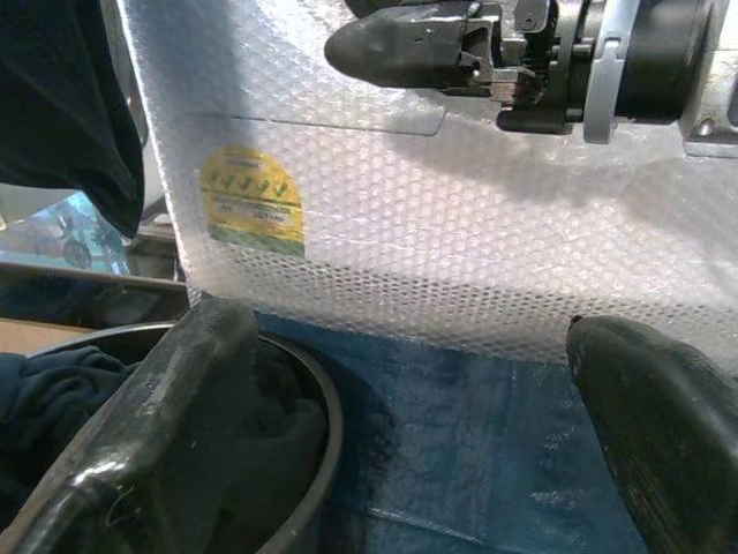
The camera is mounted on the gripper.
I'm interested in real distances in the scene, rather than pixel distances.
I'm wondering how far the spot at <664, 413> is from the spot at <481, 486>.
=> 409 mm
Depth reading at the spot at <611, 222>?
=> 297 mm
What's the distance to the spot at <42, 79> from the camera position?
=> 192 mm
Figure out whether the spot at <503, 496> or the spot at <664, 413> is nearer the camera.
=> The spot at <664, 413>
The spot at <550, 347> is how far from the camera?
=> 357 mm
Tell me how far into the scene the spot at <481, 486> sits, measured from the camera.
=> 433 mm
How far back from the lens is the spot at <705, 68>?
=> 165 mm
